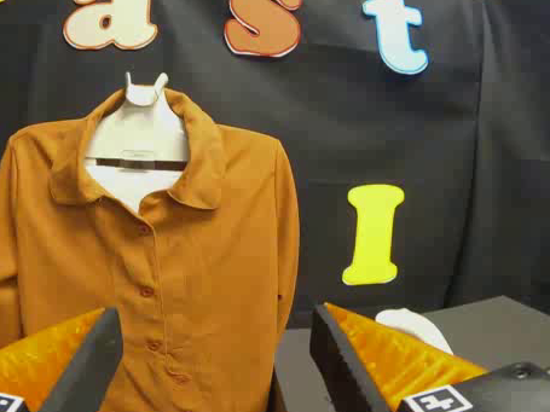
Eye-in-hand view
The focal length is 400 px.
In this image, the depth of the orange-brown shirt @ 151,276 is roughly 495 mm.
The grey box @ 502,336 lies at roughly 582 mm from the camera.
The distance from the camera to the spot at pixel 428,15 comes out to 994 mm.
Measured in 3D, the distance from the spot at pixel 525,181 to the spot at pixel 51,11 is 1426 mm.
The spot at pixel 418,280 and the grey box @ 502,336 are 539 mm apart.
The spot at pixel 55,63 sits 781 mm from the camera.
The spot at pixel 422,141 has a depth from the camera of 1045 mm.
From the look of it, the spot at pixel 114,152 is 488 mm from the camera.
